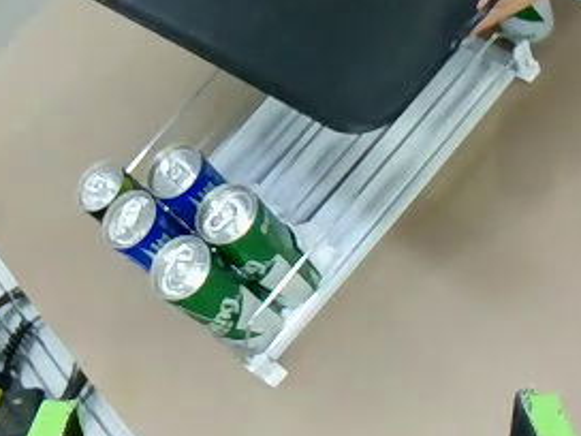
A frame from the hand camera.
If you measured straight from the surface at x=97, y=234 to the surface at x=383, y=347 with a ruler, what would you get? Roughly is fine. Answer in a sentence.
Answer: The real-world distance between the surface at x=97, y=234 and the surface at x=383, y=347 is approximately 42 centimeters.
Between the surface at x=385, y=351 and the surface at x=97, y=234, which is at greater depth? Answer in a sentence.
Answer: Measured from the camera, the farther of the surface at x=385, y=351 and the surface at x=97, y=234 is the surface at x=97, y=234.
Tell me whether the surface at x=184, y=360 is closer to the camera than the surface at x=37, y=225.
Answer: yes
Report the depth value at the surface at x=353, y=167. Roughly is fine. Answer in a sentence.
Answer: The surface at x=353, y=167 has a depth from the camera of 77 centimeters.
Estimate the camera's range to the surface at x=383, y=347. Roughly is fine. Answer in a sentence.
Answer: The range from the camera to the surface at x=383, y=347 is 67 centimeters.
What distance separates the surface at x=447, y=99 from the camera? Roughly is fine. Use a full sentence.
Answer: The distance from the camera to the surface at x=447, y=99 comes out to 75 centimeters.
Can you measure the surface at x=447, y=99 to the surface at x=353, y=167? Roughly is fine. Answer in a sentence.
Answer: A string stretched from the surface at x=447, y=99 to the surface at x=353, y=167 would measure 12 centimeters.
